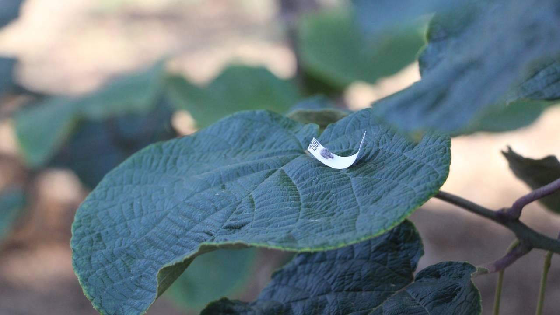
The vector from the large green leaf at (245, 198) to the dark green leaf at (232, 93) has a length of 28 centimetres.
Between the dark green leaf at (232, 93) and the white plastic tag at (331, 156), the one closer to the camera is the white plastic tag.
